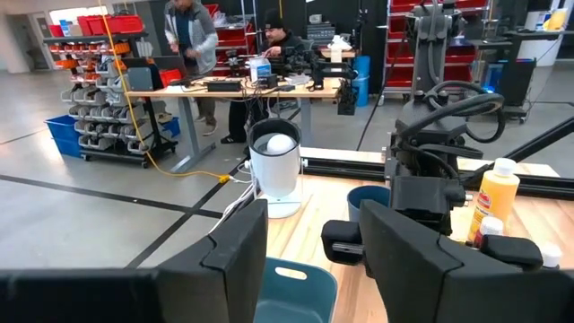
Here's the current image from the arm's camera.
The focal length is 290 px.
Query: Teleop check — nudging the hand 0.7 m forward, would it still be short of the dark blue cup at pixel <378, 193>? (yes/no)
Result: No.
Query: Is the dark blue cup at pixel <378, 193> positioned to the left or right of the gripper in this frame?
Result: To reach the dark blue cup at pixel <378, 193>, the hand has to go right.
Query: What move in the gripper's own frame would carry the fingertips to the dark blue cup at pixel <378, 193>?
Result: In the end effector's own frame, reaching the dark blue cup at pixel <378, 193> takes a move of 0.138 m to the right, 0.157 m down and 0.346 m forward.
